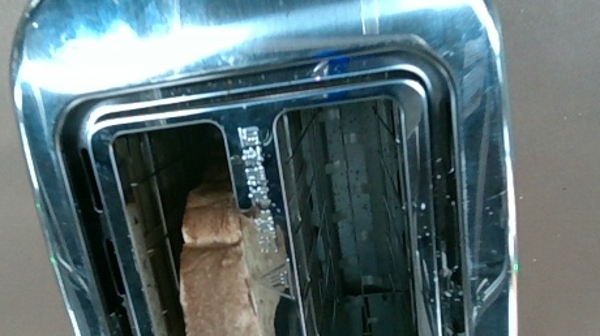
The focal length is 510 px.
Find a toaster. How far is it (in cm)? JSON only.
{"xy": [308, 43], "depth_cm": 13.6}
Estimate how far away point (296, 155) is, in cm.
15.7
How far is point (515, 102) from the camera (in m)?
0.31
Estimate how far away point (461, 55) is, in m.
0.13
